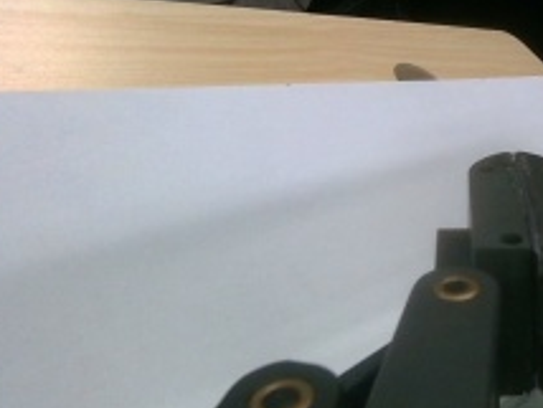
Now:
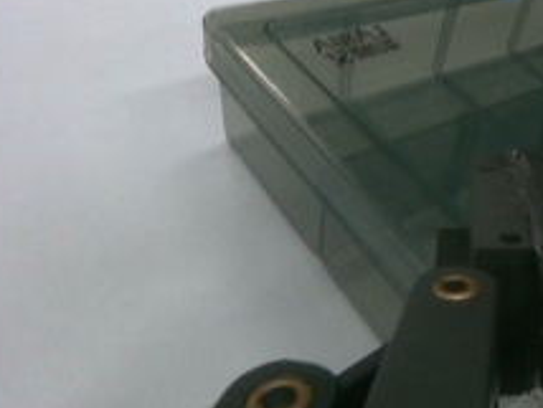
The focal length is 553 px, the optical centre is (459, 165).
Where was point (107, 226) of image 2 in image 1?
out of view
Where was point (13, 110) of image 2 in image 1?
out of view
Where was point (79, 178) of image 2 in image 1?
out of view
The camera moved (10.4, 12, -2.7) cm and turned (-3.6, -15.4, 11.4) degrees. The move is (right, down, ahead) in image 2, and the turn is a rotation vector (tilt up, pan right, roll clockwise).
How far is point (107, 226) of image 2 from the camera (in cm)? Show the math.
Match in image 1: out of view, so can't triangulate
Depth by eye ≈ 15.3 cm
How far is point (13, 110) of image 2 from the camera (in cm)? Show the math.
Match in image 1: out of view, so can't triangulate
Depth by eye ≈ 17.6 cm
